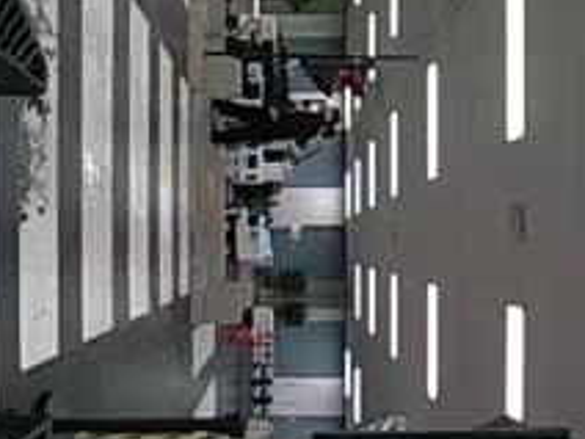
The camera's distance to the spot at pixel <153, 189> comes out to 4.8m.
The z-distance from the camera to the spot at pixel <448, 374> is 5.8m.
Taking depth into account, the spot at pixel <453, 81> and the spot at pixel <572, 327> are 3.2m apart.
